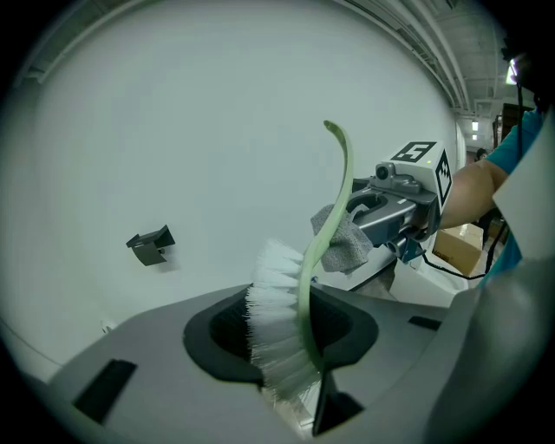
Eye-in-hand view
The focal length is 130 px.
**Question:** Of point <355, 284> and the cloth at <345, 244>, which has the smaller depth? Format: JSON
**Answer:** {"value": "cloth at <345, 244>"}

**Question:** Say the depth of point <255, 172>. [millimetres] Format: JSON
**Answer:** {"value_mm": 521}

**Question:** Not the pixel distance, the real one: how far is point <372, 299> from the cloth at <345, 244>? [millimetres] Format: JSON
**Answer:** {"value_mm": 55}

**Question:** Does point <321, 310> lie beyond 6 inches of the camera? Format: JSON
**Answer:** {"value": false}

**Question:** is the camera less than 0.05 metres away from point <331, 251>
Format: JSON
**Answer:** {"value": false}

